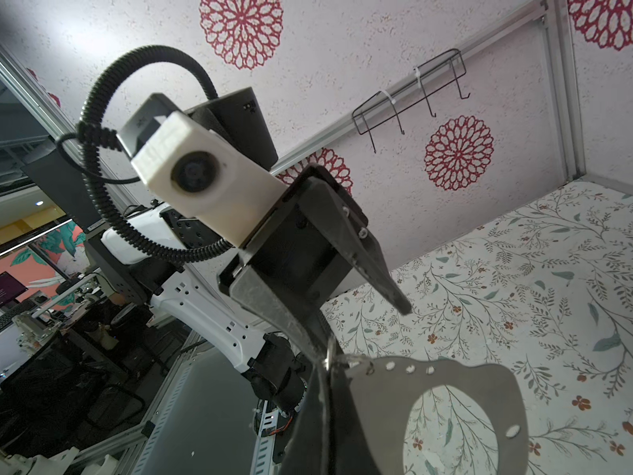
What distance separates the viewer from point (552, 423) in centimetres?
31.6

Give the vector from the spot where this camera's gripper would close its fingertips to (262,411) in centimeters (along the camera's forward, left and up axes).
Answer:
(48.0, 11.6, -29.5)

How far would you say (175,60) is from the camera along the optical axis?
0.156 meters

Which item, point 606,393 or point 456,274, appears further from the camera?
point 456,274

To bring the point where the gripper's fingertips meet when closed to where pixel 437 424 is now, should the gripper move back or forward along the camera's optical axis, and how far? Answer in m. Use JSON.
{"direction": "forward", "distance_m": 0.287}

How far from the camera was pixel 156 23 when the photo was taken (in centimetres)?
55.3

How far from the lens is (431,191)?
26.83 inches

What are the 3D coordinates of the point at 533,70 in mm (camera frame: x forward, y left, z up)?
(558, -484, 349)

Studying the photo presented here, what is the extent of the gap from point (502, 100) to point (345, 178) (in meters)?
0.397

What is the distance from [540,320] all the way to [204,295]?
55.7cm

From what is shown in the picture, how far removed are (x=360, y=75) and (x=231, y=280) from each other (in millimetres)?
559

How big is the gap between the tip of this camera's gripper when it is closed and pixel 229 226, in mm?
101

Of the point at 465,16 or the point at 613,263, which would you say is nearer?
the point at 613,263

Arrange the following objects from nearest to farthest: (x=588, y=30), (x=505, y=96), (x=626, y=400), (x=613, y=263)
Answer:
(x=626, y=400) → (x=613, y=263) → (x=588, y=30) → (x=505, y=96)

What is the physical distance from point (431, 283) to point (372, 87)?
1.429 feet

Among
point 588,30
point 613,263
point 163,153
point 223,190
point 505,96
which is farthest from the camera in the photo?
point 505,96

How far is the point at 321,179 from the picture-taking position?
0.573ft

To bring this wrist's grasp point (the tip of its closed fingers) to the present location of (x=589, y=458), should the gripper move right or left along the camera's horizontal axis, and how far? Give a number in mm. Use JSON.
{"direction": "right", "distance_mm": 293}

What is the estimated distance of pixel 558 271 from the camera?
0.451 m

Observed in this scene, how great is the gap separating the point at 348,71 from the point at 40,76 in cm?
67.5

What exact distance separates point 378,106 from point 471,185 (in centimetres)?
32.0

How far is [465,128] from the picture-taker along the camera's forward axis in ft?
2.017

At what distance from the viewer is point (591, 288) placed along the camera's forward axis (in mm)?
401

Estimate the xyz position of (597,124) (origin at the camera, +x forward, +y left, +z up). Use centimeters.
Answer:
(52.9, -60.1, 22.5)

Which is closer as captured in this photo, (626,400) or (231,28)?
(626,400)

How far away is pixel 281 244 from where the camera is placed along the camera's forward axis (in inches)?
6.64

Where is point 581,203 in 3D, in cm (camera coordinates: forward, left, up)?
(53.0, -56.1, 6.8)
